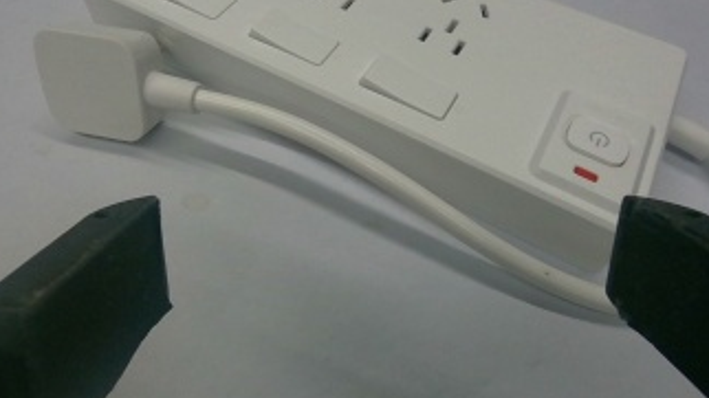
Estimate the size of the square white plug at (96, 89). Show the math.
Real size ≈ 3.7 cm
Endpoints: (96, 25), (96, 135)
Apparent size = 135 - 25 = 110 px
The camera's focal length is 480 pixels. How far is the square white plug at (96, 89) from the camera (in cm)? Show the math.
Distance = focal length * real size / apparent size = 480 * 3.7 / 110 = 16.1 cm
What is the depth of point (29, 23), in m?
0.204
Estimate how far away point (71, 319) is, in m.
0.065
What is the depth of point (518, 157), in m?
0.140
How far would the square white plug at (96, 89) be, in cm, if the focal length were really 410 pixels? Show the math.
Distance = focal length * real size / apparent size = 410 * 3.7 / 110 = 13.8 cm
